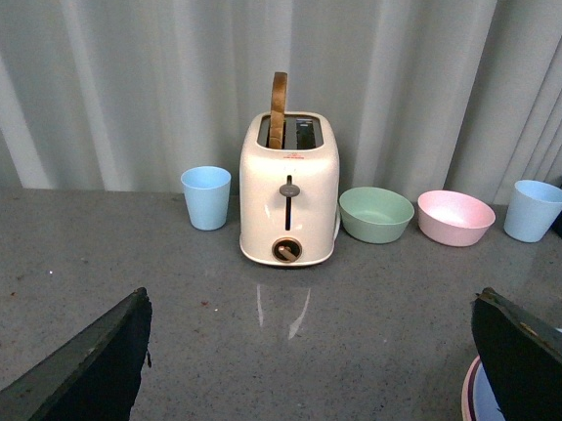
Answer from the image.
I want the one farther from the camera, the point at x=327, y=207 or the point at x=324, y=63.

Of the point at x=327, y=207 and the point at x=324, y=63, the more distant from the viewpoint is the point at x=324, y=63.

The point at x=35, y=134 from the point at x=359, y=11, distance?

Going straight from the point at x=35, y=134 to the point at x=359, y=11 covers 57.8cm.

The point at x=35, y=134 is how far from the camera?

Measured from the camera, the point at x=35, y=134 is 67.7cm away.

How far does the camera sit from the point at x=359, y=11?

The camera sees the point at x=359, y=11 at a depth of 58.7cm.

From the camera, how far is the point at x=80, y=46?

Relative to the camera, the point at x=80, y=46 sits at a depth of 58.5cm.

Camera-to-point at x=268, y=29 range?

The range from the camera to the point at x=268, y=29 is 58.8cm.

